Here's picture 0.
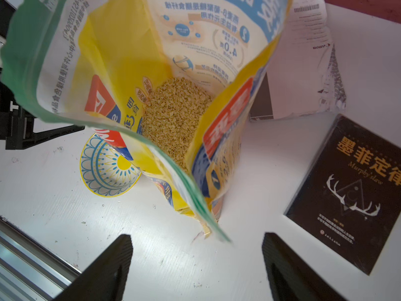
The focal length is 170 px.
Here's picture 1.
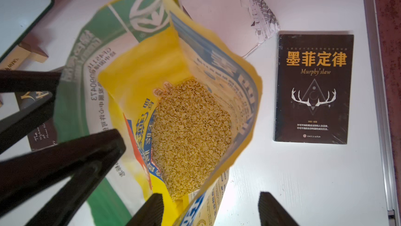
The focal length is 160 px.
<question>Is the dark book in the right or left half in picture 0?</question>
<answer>right</answer>
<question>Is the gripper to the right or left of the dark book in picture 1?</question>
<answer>left</answer>
